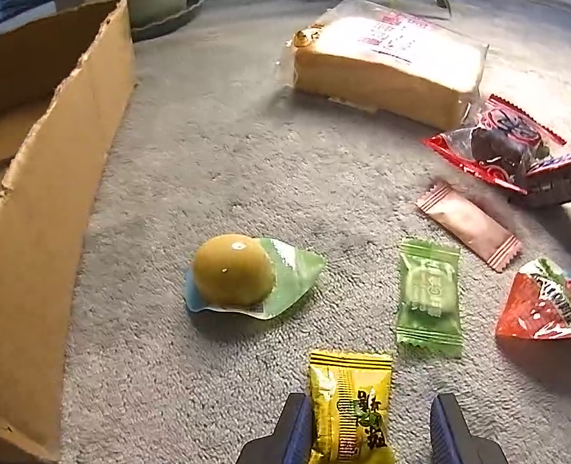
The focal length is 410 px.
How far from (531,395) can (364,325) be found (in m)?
0.067

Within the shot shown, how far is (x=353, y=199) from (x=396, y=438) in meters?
0.107

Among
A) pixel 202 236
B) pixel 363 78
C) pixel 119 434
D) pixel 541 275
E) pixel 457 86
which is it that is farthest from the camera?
pixel 363 78

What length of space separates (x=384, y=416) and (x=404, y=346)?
30 millimetres

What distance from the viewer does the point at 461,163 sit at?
0.592 ft

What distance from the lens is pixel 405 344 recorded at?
0.449ft

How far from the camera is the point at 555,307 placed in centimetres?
12.6

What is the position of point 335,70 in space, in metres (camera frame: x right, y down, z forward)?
(0.025, -0.096, 0.230)

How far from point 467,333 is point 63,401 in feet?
0.500

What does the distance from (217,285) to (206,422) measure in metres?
0.046

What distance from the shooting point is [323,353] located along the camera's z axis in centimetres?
13.1

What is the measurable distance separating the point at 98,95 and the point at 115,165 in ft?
0.132

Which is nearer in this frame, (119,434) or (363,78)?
(119,434)

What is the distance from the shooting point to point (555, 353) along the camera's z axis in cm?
13.0

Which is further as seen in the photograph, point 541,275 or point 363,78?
point 363,78

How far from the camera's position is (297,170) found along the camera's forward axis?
19.9 cm

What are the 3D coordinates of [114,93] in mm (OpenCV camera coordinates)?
(-99, -80, 212)

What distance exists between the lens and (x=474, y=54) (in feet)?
0.760

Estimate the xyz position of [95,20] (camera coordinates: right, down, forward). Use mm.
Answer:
(-134, -144, 232)

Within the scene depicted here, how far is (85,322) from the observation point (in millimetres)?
147

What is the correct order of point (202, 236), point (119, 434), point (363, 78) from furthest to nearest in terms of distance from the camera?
point (363, 78) → point (202, 236) → point (119, 434)

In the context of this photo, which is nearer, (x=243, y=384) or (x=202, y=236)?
(x=243, y=384)

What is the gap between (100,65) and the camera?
18.2cm
